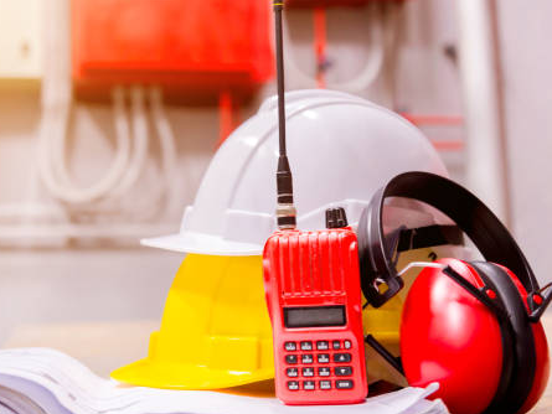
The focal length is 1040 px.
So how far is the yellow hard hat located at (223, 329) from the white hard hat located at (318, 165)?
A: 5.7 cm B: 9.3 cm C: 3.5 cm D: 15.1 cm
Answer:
D
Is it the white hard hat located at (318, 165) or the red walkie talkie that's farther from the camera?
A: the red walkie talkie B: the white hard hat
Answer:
B
